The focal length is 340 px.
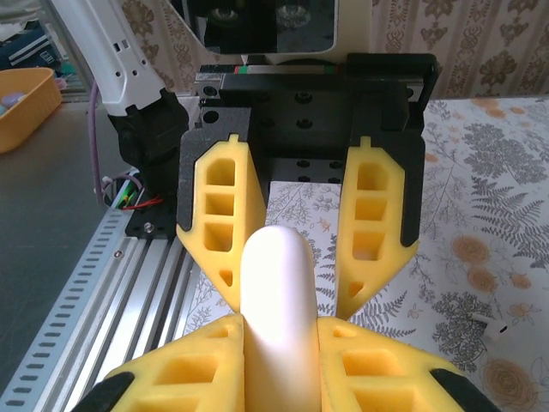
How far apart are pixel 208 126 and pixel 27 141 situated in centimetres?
70.5

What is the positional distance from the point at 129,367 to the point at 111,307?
0.363m

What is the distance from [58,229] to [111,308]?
0.174m

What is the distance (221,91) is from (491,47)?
0.719 m

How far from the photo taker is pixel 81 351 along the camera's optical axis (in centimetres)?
34.6

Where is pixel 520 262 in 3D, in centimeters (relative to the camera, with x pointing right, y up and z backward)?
(27.6, -6.4, -37.5)

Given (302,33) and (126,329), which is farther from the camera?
(126,329)

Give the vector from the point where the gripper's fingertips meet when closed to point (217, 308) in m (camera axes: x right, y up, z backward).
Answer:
(-0.067, -0.078, -0.275)

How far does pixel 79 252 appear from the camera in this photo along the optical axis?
0.440m

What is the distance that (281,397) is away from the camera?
0.243 feet

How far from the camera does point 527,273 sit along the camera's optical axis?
365mm

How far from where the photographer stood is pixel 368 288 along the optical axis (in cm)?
11.2

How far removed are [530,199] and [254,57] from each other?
0.462 meters

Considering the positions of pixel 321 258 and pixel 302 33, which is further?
pixel 321 258

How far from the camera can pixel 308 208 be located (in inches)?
18.24

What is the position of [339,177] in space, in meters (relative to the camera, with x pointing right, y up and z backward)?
(0.032, 0.015, -0.171)

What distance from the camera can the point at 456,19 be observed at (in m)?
0.611

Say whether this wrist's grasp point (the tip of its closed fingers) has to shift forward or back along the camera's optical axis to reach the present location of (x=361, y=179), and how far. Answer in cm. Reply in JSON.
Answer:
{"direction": "forward", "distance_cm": 3.2}

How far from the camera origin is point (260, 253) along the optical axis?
9.3 cm

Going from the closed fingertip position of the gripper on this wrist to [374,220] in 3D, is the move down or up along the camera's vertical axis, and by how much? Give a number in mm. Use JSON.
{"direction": "up", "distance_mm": 30}

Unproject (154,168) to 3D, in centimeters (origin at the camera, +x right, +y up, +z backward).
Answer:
(-16.3, 4.9, -44.6)

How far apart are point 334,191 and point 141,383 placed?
437mm

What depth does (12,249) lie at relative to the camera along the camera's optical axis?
45.3cm

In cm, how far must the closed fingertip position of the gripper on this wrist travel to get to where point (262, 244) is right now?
2.5

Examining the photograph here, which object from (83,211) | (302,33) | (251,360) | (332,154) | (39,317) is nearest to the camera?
(251,360)

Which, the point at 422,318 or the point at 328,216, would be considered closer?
the point at 422,318

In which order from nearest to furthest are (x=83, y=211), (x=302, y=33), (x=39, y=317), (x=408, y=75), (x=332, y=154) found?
(x=302, y=33) < (x=408, y=75) < (x=332, y=154) < (x=39, y=317) < (x=83, y=211)
